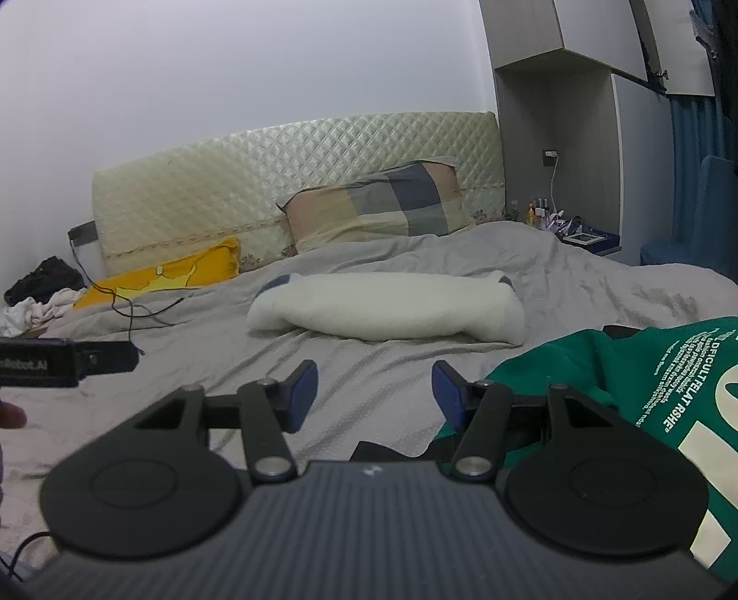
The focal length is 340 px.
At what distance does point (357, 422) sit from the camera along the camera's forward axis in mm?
382

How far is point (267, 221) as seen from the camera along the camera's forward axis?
1.216m

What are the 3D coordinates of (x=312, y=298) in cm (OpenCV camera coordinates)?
(-11.9, 2.6, 63.4)

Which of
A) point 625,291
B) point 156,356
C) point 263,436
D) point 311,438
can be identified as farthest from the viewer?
point 156,356

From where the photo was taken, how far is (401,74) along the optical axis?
1308mm

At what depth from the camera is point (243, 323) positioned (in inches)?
28.25

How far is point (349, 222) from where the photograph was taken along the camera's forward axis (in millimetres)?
1126

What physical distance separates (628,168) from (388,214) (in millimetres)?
1152

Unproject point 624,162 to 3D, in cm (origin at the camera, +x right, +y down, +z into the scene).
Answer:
(111.4, -54.8, 115.7)

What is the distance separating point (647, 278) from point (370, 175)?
0.995 meters

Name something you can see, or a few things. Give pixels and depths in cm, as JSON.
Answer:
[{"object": "green sweatshirt", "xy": [600, 369], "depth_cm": 30.0}, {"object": "checked pillow", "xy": [378, 208], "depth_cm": 117.9}]

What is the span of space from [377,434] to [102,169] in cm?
139.8

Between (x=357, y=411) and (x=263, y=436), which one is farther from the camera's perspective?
(x=357, y=411)

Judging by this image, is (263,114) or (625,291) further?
(263,114)

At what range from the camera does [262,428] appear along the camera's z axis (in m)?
0.068

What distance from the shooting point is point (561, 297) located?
2.024 ft

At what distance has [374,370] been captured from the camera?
48.5 cm

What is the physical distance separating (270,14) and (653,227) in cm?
212.0
